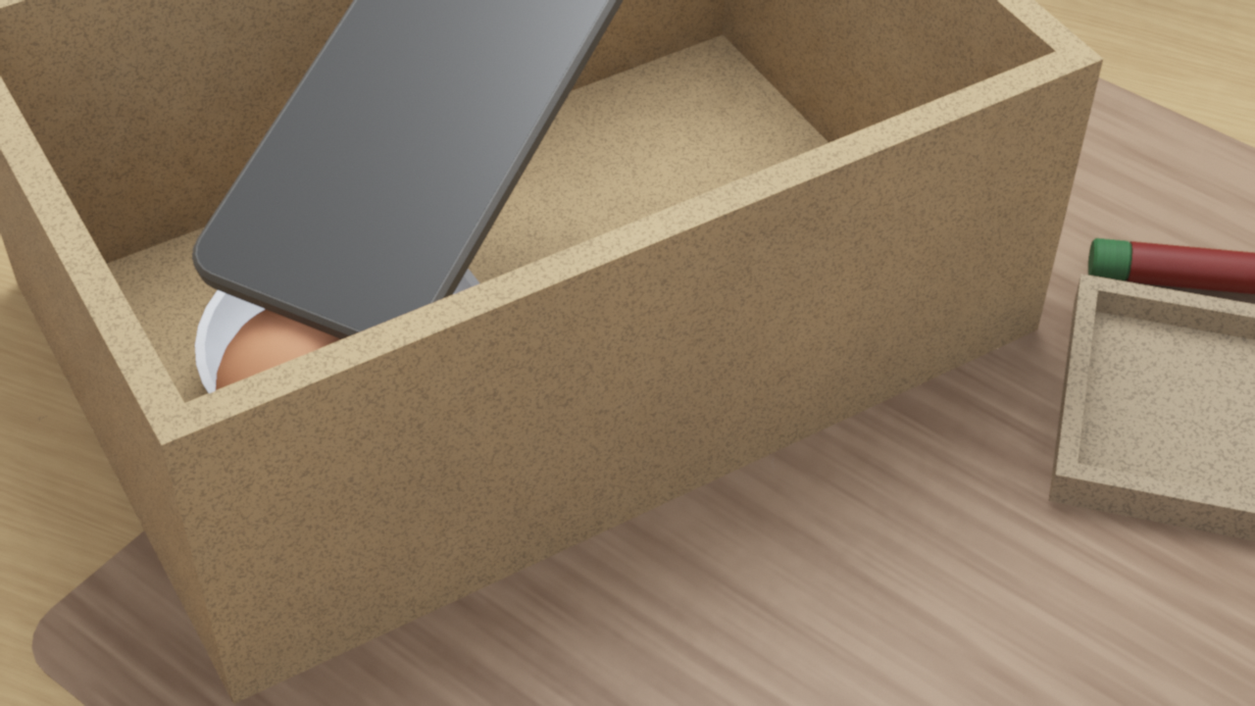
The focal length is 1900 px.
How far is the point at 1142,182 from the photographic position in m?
0.713

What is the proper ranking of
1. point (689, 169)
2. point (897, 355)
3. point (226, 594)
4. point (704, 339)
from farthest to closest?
point (689, 169)
point (897, 355)
point (704, 339)
point (226, 594)

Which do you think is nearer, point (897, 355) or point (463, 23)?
point (463, 23)

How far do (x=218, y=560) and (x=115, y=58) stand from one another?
0.196 m

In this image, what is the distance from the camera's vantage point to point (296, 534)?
52.2 cm

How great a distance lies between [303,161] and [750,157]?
0.209m

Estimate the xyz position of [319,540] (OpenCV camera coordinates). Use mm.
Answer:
(-86, 52, 529)

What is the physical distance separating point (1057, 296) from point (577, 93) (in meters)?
0.202

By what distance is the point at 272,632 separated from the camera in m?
0.546

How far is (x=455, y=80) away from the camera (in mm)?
574

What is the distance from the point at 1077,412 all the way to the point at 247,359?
26.6 cm

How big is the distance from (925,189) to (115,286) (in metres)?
0.237

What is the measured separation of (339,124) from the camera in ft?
1.871

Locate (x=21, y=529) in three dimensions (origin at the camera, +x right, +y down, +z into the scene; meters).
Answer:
(-0.192, 0.056, 0.603)

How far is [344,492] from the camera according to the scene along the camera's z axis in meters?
0.521

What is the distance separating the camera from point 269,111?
2.197ft

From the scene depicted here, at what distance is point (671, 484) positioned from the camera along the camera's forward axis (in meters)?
0.605

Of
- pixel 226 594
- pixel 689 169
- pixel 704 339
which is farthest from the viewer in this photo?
pixel 689 169

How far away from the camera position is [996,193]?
59.1 cm

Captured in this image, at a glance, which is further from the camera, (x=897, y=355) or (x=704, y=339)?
(x=897, y=355)

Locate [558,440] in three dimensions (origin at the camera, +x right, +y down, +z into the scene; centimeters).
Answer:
(-2.0, 2.6, 55.7)

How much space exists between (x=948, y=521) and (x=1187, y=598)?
7.6 centimetres
